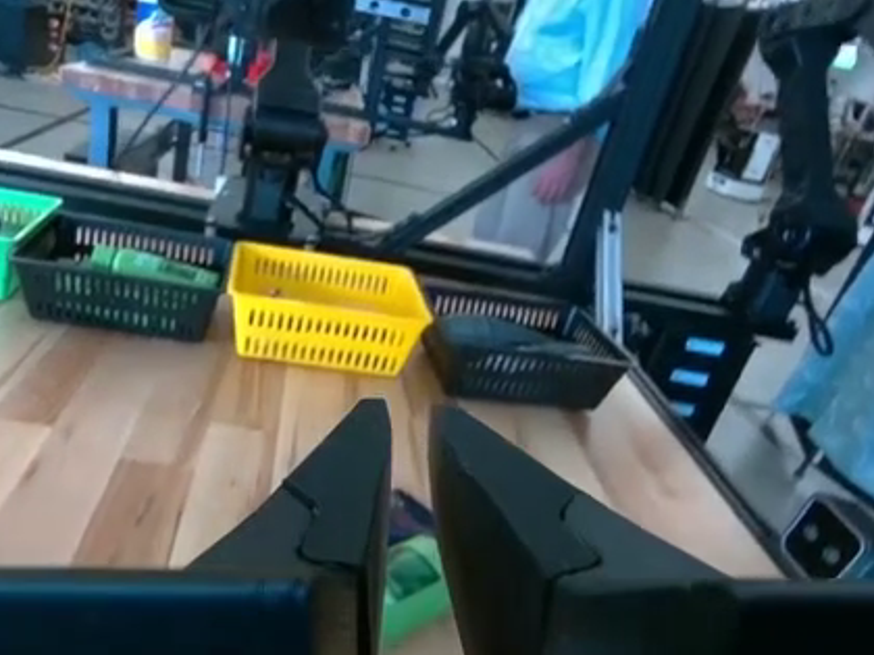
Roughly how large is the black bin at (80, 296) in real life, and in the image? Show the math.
Physical span ~ 14.6 cm
Opposite edges: (13, 259), (221, 291)
Apparent span = sqrt((221 - 13)**2 + (291 - 259)**2) = 210 px
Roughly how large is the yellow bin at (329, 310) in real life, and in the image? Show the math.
Physical span ~ 14.4 cm
Opposite edges: (233, 297), (426, 325)
Apparent span = sqrt((426 - 233)**2 + (325 - 297)**2) = 195 px
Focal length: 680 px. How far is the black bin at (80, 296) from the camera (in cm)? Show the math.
Distance = focal length * physical span / apparent span = 680 * 14.6 / 210 = 47.3 cm
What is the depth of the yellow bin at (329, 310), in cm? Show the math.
Distance = focal length * physical span / apparent span = 680 * 14.4 / 195 = 50.2 cm
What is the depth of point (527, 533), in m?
0.065
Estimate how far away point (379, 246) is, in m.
0.753
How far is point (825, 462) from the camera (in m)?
2.210
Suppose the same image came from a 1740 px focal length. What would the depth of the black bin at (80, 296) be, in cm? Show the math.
Distance = focal length * physical span / apparent span = 1740 * 14.6 / 210 = 121.0 cm
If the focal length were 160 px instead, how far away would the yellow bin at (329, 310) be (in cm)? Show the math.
Distance = focal length * physical span / apparent span = 160 * 14.4 / 195 = 11.8 cm
